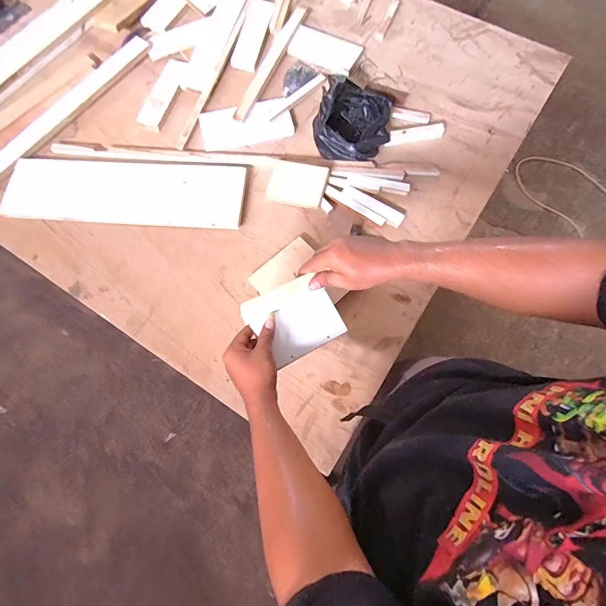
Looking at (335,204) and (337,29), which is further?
(337,29)

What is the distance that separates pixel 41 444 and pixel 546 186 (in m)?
2.190

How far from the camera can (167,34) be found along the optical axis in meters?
0.976

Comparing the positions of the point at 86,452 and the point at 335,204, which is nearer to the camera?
the point at 335,204

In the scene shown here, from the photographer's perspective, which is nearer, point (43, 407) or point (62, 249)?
point (62, 249)

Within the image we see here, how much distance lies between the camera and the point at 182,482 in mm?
1297

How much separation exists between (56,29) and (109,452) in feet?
4.151

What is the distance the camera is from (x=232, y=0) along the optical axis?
0.990 metres

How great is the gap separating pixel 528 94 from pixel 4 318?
186.7 cm

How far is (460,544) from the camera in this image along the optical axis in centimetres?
30.1

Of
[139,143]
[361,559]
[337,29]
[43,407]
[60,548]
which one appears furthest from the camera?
[43,407]

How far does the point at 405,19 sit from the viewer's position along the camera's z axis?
39.49 inches

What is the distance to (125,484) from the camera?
1276 millimetres

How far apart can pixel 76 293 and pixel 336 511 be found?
66.5 cm

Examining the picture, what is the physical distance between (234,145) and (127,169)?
25.0 centimetres

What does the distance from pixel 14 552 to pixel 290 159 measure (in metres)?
1.416

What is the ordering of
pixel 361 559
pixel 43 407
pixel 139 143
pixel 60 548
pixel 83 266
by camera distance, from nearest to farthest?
1. pixel 361 559
2. pixel 83 266
3. pixel 139 143
4. pixel 60 548
5. pixel 43 407

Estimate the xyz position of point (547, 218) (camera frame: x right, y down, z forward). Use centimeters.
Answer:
(102.4, -35.5, 157.3)

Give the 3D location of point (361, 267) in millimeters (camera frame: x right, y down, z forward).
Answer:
(80, -48, 510)

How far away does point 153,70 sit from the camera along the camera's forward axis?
0.947 meters

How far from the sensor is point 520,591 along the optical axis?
8.68 inches

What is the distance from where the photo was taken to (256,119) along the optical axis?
2.906ft

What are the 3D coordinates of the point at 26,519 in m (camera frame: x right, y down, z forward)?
(-0.874, 0.682, 1.185)
